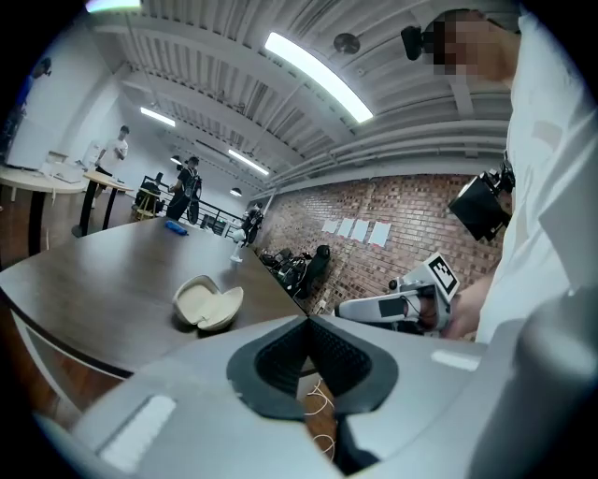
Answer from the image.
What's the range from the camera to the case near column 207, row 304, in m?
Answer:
Around 0.29 m
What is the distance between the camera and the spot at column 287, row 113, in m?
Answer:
Around 1.97 m
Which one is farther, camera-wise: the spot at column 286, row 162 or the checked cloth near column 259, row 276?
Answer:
No checked cloth visible
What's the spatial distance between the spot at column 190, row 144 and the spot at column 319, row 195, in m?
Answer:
Around 5.41 m
